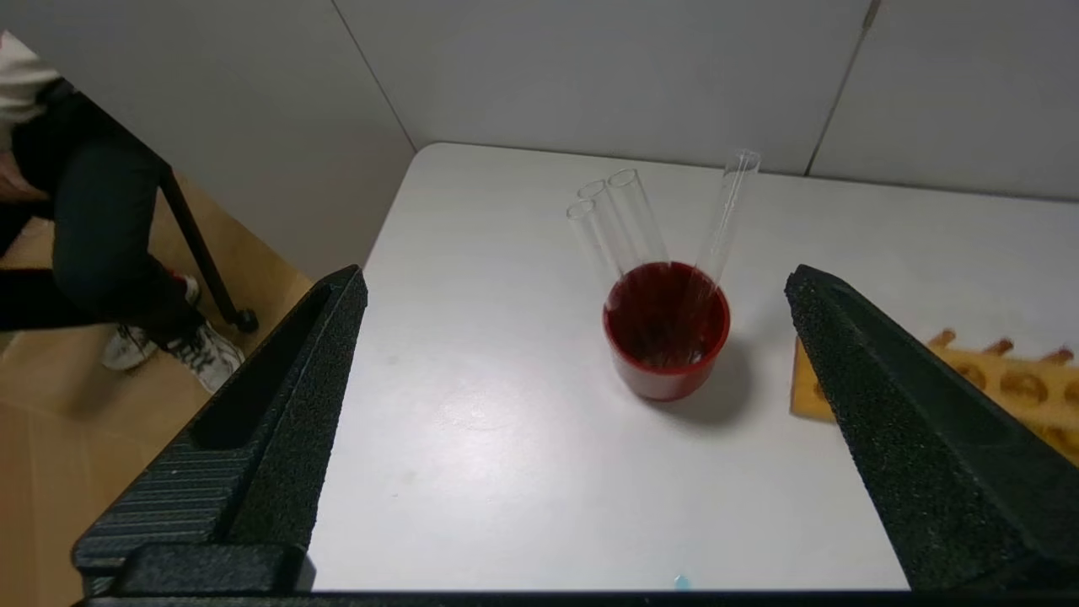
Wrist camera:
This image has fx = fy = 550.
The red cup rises 9 cm from the table.
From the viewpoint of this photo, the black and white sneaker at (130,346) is 151 cm away.
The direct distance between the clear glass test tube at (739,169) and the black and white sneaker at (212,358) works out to 134 cm.
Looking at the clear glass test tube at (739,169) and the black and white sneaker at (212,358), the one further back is the black and white sneaker.
